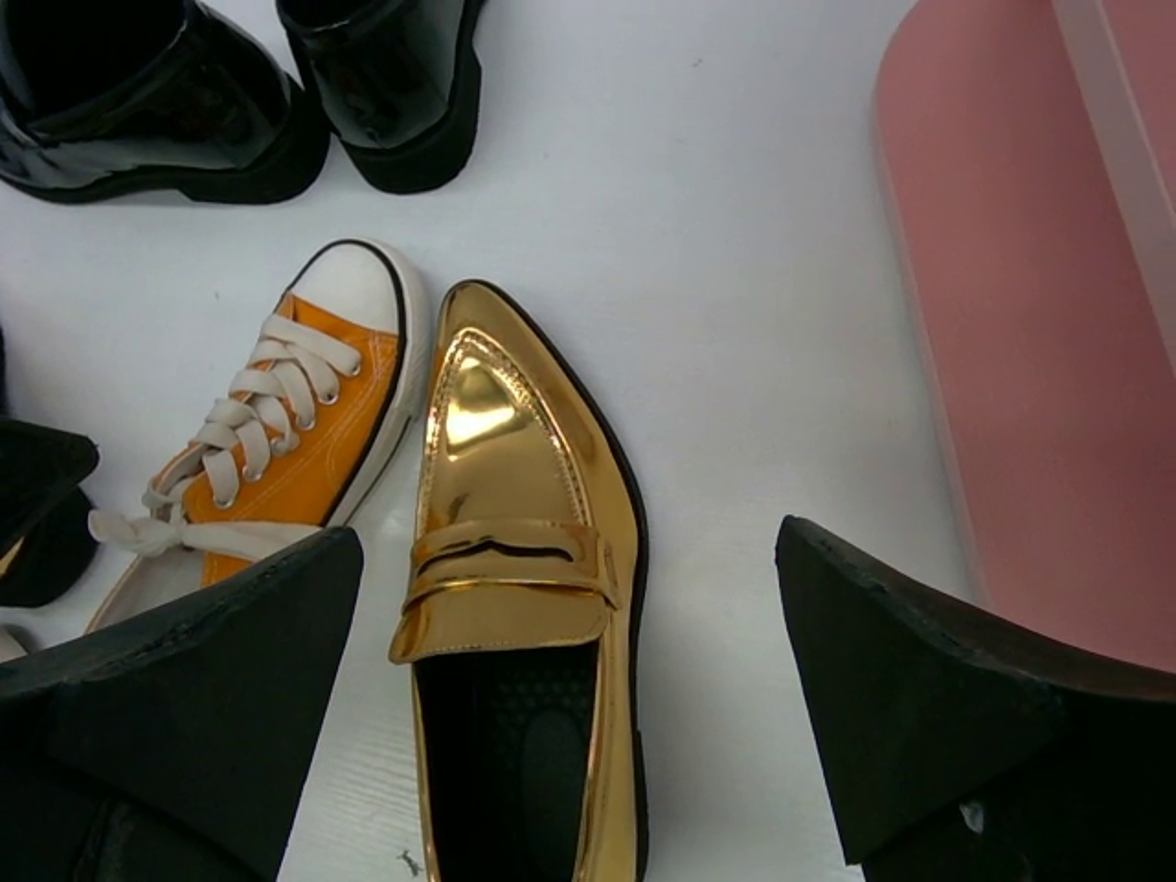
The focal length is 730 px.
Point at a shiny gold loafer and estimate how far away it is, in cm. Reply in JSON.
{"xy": [517, 634], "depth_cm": 25.9}
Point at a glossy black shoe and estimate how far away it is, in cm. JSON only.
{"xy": [129, 96], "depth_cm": 35.2}
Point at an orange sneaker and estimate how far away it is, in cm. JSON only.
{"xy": [287, 454], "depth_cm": 33.7}
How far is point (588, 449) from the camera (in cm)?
32.5
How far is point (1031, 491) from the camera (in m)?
0.305
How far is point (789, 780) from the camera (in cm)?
31.3
